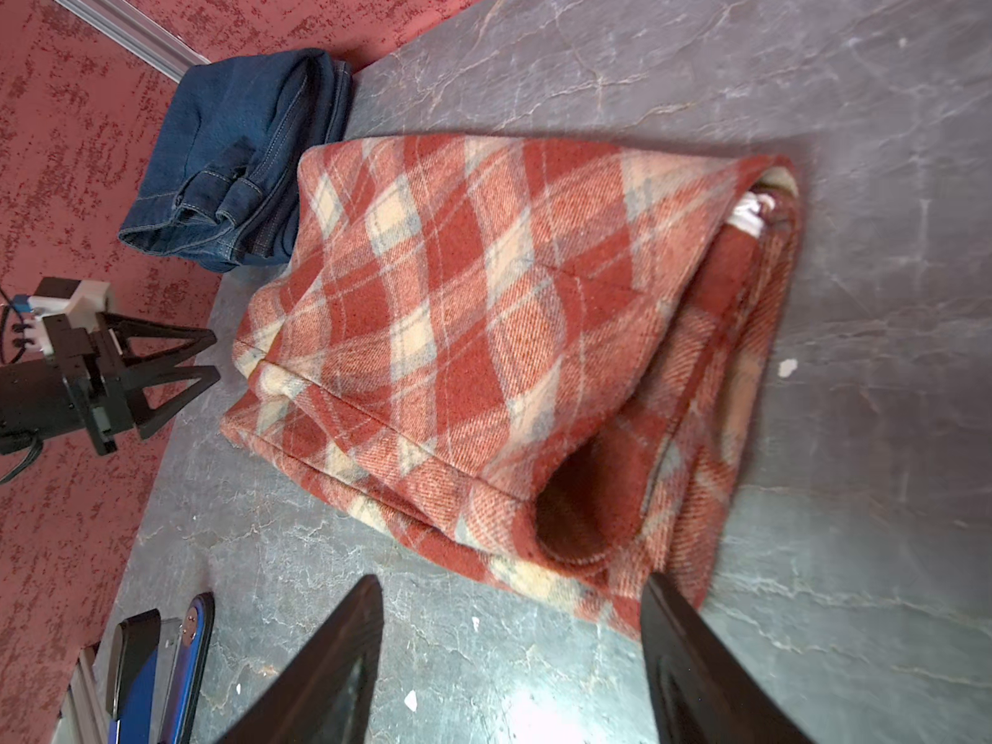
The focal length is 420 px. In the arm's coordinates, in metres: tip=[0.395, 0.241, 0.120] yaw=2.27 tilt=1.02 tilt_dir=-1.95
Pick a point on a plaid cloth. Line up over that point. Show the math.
Plaid cloth: at (501, 347)
Going straight down, the gripper lands at: (626, 577)
Gap right in the image ≈ -0.060 m
Gap up in the image ≈ 0.103 m
Image right, in the arm's axes = (cos(yaw), sin(yaw)) = (cos(2.27), sin(2.27)) = (-0.644, 0.765)
Image up, in the arm's axes = (-sin(yaw), cos(yaw)) = (-0.765, -0.644)
Move = gap right * image right + gap up * image up = -0.060 * (-0.644, 0.765) + 0.103 * (-0.765, -0.644) = (-0.040, -0.112) m
Goal = tip + move = (0.395, 0.241) + (-0.040, -0.112) = (0.355, 0.129) m
Length of the move = sqrt((-0.040)^2 + (-0.112)^2) = 0.119 m
Lined up before moving (within 0.02 m)? 0.119 >= 0.02, so no
